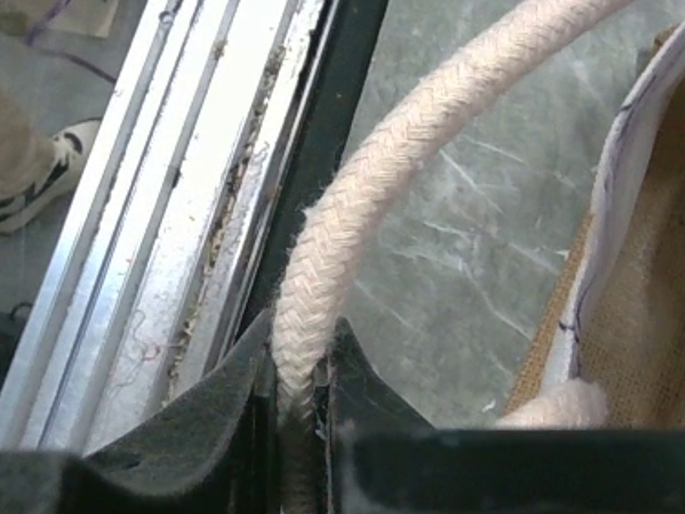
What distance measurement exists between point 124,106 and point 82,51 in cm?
103.8

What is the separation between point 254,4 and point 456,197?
140 millimetres

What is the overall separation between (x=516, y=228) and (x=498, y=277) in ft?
0.07

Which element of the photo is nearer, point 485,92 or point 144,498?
point 144,498

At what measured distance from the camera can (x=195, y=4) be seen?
35.1cm

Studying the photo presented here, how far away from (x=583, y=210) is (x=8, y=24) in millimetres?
1260

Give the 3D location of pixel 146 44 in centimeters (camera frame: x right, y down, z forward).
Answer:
(-9.7, -10.5, 34.9)

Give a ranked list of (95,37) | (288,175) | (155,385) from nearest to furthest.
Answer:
(155,385) → (288,175) → (95,37)

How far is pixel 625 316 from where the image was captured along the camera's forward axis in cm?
29.1

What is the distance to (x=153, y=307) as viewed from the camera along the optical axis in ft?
1.06

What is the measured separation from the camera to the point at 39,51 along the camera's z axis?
4.217ft

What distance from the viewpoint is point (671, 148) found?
0.30m

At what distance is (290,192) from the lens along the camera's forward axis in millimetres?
337

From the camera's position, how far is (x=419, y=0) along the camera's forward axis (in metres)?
0.34

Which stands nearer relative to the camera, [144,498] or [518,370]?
[144,498]

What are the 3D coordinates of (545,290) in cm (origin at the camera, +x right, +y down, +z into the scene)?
(8.4, 1.4, 29.9)

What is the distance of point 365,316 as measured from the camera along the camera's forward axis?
0.31m

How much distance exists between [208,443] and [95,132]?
120.7 cm

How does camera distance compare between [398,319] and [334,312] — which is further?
[398,319]

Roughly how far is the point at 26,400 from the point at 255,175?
0.14m

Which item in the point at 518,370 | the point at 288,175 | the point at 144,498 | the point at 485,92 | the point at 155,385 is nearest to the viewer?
the point at 144,498

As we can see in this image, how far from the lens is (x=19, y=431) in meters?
0.32

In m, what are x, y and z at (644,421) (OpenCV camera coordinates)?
(0.118, 0.064, 0.281)
